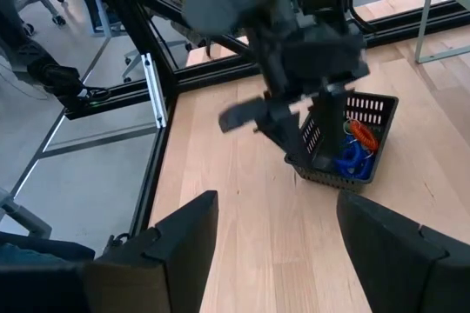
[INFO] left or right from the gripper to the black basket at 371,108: right
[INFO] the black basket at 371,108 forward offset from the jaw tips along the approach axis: 32 centimetres
